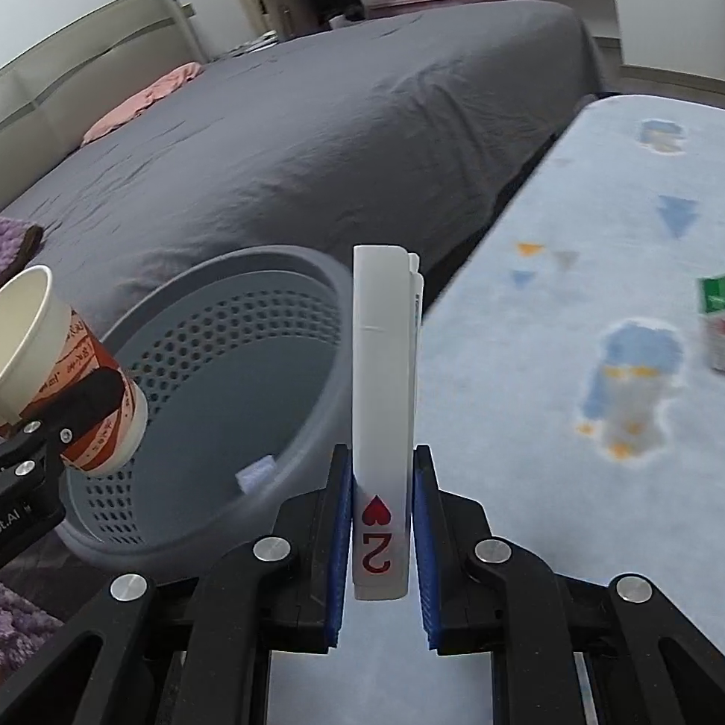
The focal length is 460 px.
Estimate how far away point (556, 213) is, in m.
0.30
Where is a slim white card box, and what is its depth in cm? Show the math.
Location: (381, 386)
Endpoints: (352, 423), (414, 423)
Apparent span = 414 − 352 = 62 px
Actual span ≈ 1.5 cm
Depth = focal length × actual span / apparent span = 460 × 1.5 / 62 = 11.1 cm
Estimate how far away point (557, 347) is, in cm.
23.1
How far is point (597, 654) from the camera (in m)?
0.06
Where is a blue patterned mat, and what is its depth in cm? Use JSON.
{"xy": [713, 483], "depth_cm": 15.7}
